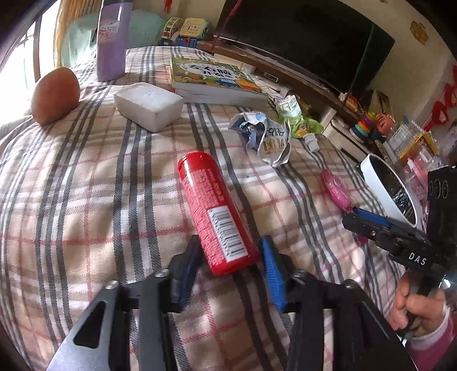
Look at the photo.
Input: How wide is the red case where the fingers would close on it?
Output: 1 inch
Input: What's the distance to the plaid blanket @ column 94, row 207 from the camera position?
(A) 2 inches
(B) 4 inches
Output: (B)
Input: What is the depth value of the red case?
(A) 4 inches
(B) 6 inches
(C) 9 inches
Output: (A)
